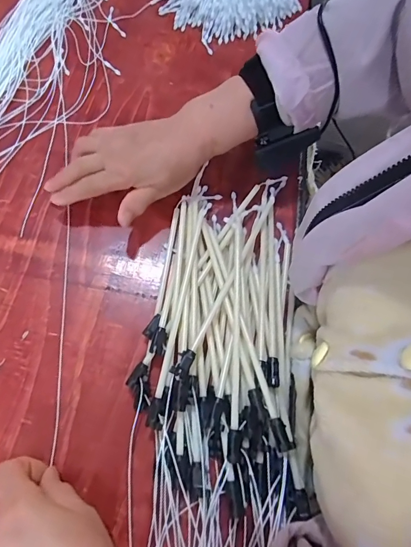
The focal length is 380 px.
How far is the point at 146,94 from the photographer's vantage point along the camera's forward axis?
470 millimetres

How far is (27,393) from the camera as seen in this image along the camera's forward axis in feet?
1.147

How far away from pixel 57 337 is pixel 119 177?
6.57 inches

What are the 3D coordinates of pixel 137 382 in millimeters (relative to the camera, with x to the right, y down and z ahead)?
(-61, 93, 342)

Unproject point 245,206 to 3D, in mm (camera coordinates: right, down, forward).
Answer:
(42, -75, 413)

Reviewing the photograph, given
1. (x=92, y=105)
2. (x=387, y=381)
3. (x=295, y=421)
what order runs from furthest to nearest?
1. (x=92, y=105)
2. (x=295, y=421)
3. (x=387, y=381)

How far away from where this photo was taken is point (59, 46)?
0.485 metres

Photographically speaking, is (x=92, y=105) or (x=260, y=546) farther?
(x=92, y=105)

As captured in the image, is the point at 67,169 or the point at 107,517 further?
the point at 67,169

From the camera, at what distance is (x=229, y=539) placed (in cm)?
33.0

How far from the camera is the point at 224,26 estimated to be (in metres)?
0.501

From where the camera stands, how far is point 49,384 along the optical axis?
1.165ft

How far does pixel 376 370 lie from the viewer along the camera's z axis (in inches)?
9.61

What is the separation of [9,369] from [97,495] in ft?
0.438

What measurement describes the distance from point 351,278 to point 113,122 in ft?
1.109

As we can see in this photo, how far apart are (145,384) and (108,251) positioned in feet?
0.457

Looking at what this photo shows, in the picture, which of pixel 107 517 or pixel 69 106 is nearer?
pixel 107 517

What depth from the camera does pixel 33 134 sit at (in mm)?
441

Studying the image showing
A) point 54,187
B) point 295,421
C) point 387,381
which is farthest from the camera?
point 54,187

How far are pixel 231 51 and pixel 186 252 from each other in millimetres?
311

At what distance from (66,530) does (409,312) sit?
0.256 metres

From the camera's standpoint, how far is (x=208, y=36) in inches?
19.88

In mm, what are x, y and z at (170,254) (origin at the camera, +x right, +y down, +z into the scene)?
(-37, -21, 396)
